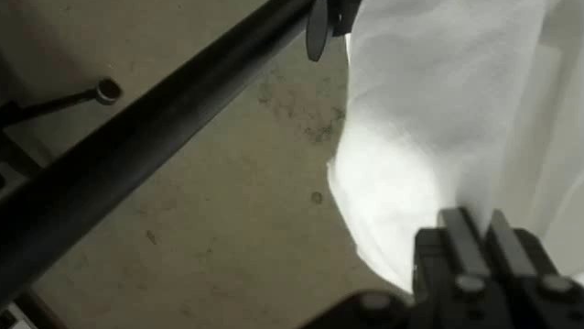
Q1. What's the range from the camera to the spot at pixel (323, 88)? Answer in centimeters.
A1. 155.3 centimeters

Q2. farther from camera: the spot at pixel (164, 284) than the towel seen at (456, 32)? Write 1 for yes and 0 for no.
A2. 1

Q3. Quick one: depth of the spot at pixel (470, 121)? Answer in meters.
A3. 0.169 meters

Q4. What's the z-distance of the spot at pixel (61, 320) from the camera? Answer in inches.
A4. 94.2 inches

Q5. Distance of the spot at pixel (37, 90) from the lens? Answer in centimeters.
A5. 187.6 centimeters

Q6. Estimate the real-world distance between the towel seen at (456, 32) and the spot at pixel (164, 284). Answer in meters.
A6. 2.003 meters

